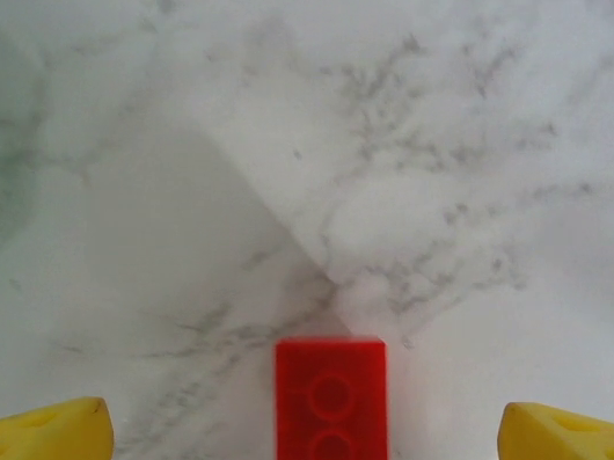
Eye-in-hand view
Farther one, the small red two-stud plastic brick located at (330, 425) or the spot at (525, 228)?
I think the spot at (525, 228).
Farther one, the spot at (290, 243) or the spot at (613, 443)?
I think the spot at (290, 243).
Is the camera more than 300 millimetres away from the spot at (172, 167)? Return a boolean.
False
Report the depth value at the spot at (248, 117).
Its depth is about 162 millimetres.
